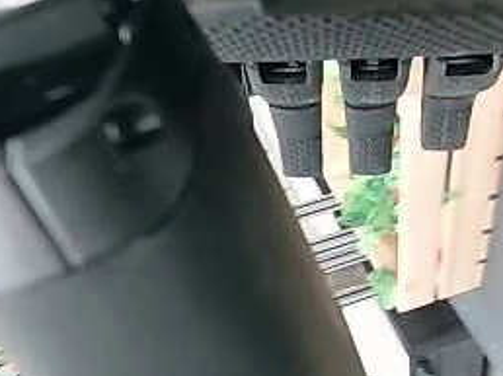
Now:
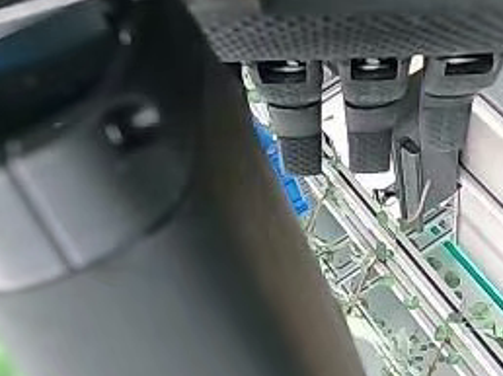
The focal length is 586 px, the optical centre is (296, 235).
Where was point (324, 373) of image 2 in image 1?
on the gripper
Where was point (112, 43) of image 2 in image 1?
on the gripper
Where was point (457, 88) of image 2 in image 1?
on the gripper
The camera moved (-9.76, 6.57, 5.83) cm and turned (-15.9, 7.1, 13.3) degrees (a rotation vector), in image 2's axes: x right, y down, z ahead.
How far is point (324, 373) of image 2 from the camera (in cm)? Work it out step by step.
Same point in image 1: it moves with the camera, so can't triangulate
Depth ≈ 6.2 cm
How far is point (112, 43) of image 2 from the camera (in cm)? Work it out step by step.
Same point in image 1: it moves with the camera, so can't triangulate
Depth ≈ 4.7 cm
